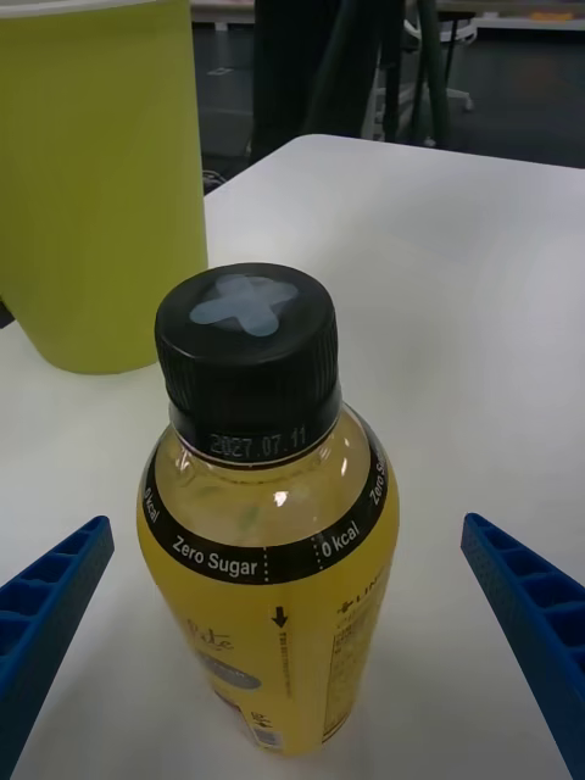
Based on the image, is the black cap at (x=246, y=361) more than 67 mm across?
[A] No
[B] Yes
[A] No
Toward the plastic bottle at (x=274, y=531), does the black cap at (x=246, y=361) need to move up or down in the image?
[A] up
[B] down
[B] down
